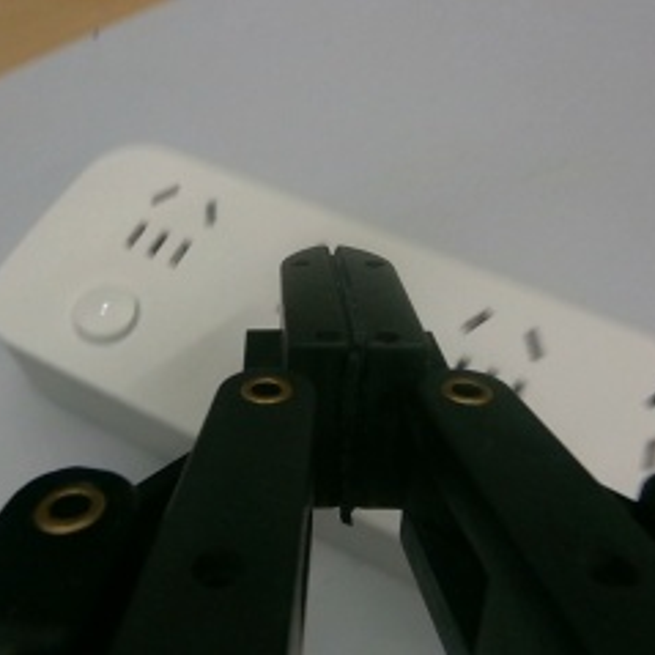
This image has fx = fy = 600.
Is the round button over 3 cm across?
no
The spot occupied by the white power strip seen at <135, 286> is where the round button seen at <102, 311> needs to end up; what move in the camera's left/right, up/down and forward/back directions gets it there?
right by 0.6 cm, up by 0.6 cm, forward by 0.5 cm
